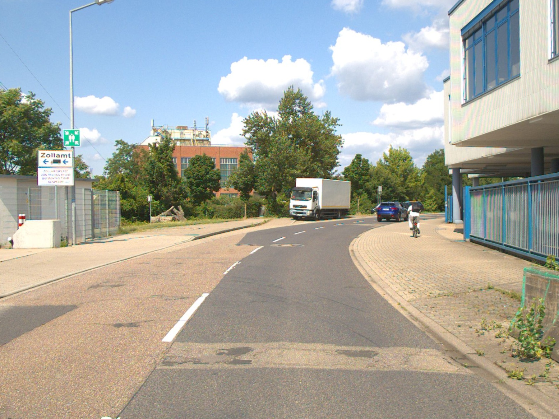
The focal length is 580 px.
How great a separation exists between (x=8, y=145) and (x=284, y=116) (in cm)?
2461

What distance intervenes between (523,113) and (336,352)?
57.4 ft

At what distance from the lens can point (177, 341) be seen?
6760 mm

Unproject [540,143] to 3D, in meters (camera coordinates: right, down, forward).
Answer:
(12.61, -3.03, 27.96)

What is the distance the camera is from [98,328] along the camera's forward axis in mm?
7529

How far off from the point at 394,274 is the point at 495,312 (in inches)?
180

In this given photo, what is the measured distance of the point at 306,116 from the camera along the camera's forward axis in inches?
2183

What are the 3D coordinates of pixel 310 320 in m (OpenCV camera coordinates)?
(0.43, 1.47, 8.07)

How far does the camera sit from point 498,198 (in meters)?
18.4

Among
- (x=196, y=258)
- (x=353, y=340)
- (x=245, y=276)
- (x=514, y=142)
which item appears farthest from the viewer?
(x=514, y=142)

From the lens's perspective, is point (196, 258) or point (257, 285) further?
point (196, 258)

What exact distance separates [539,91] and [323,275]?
11.7m

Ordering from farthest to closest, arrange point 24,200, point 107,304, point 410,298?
point 24,200
point 410,298
point 107,304

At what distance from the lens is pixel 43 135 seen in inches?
1785

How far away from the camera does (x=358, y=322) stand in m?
7.95

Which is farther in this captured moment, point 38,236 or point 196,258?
point 38,236

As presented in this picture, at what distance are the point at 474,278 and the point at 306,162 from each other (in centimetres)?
4180

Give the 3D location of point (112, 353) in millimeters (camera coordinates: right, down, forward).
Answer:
(-1775, 1469, 6196)

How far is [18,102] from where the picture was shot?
46326 millimetres

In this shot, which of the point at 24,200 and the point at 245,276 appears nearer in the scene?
the point at 245,276

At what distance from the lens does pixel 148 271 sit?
45.7 feet

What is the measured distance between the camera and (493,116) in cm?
2357

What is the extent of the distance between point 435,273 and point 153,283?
625 centimetres
